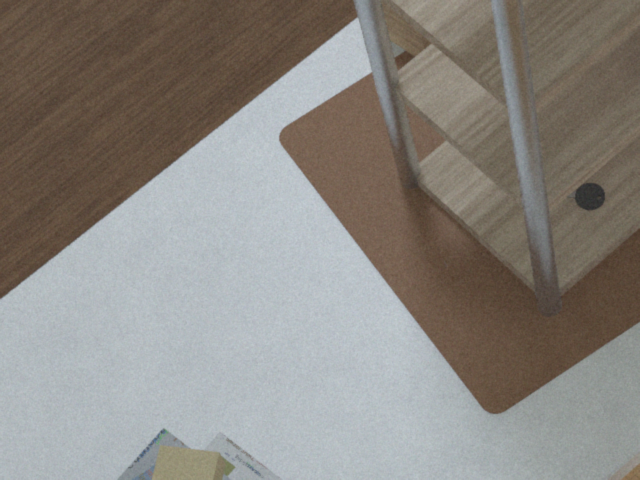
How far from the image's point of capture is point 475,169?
180.2cm

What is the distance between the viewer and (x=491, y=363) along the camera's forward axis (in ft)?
5.659

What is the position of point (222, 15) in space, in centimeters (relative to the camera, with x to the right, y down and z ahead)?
(-10.6, -24.4, 219.7)

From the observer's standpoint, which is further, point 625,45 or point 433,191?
point 433,191

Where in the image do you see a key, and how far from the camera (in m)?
[589,196], 1.767 m

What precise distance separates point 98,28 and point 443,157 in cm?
44.7

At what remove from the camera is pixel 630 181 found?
177.1cm

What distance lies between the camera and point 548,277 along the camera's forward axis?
167.4 centimetres

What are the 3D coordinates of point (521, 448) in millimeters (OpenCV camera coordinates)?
(168, 174, 1685)

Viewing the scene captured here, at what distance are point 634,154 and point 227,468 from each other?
454mm

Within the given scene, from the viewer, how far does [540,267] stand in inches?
65.28

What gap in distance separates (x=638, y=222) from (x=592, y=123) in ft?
0.516

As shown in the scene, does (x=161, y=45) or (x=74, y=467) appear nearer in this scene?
(x=74, y=467)

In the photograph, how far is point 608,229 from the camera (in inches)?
68.97

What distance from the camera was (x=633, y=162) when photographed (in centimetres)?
178.0

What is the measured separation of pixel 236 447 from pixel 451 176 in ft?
1.035

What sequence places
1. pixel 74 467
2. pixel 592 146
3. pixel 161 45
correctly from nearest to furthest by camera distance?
pixel 592 146
pixel 74 467
pixel 161 45

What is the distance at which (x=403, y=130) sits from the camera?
1.735 metres
